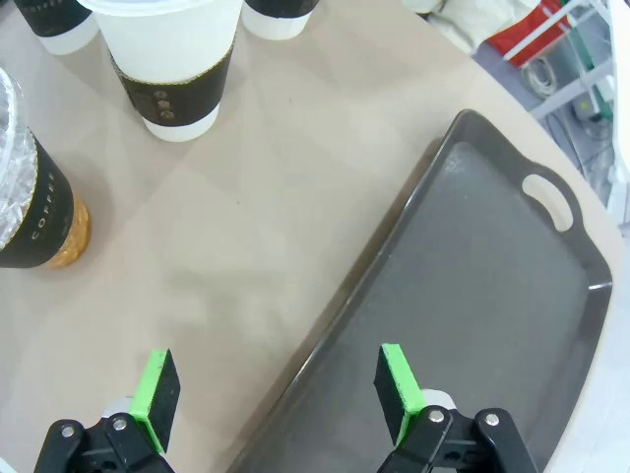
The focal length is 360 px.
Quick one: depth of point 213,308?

0.237 metres

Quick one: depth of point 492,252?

0.303 metres

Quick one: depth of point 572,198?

0.307 metres

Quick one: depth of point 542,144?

0.355 metres

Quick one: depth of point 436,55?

0.330 metres

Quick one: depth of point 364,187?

0.280 metres

